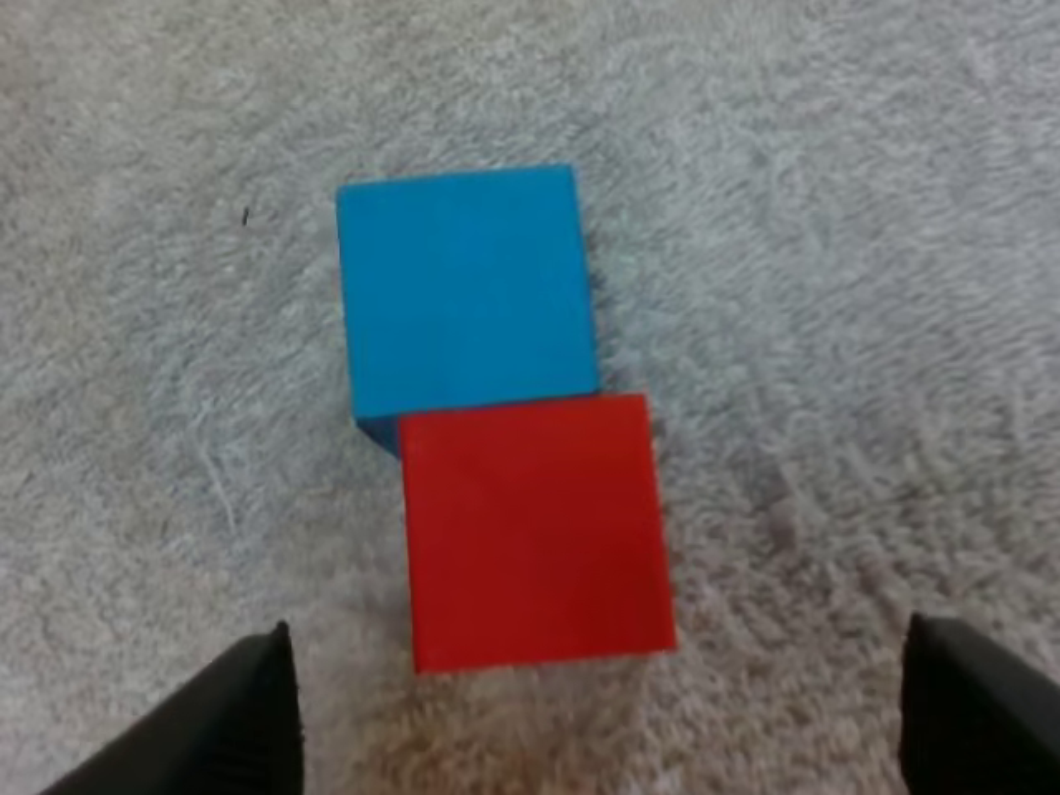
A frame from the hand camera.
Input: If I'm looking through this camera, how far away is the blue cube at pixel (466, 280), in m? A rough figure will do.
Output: 0.16 metres from the camera.
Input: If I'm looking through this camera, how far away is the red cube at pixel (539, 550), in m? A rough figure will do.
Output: 0.15 metres from the camera.
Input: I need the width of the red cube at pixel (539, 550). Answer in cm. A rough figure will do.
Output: roughly 4 centimetres
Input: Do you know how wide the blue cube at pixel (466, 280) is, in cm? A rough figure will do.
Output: Somewhere near 4 centimetres.
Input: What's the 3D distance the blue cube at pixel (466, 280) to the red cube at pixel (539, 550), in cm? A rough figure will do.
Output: I get 4 centimetres.
